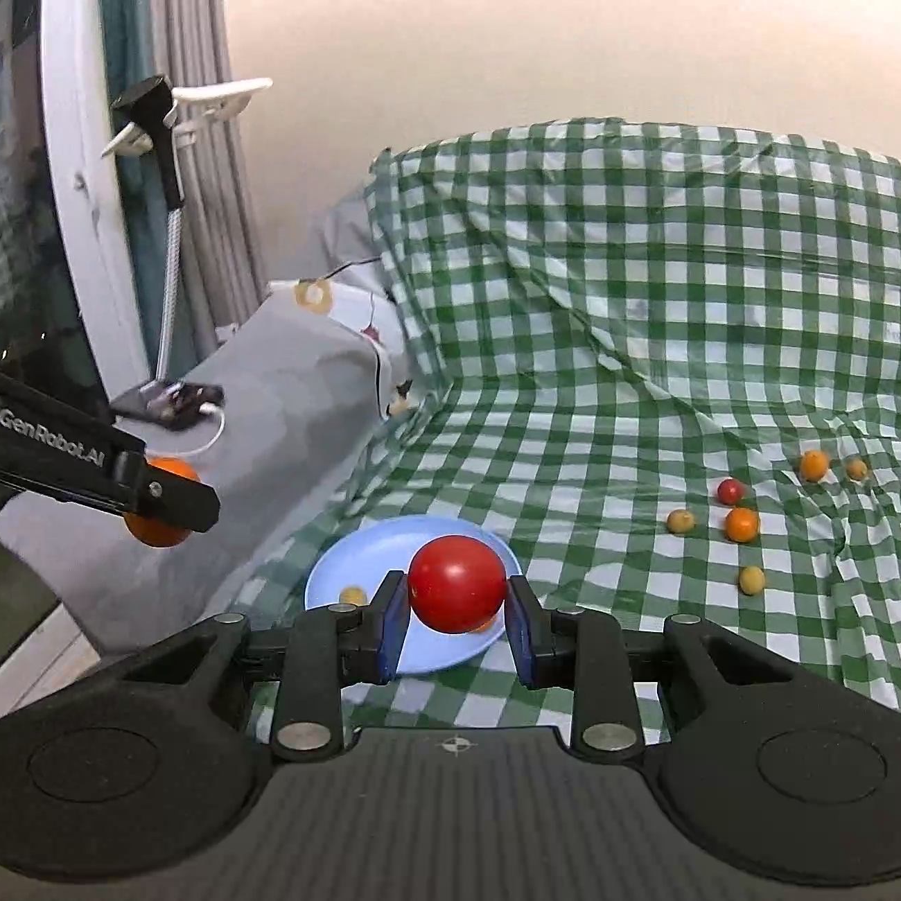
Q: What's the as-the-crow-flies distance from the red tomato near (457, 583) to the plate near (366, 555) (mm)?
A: 401
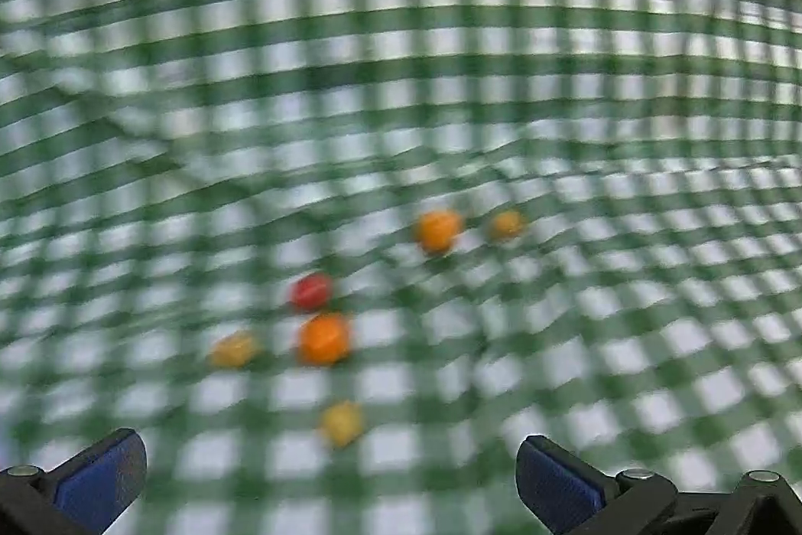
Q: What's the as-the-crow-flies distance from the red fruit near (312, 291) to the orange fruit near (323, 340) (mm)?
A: 62
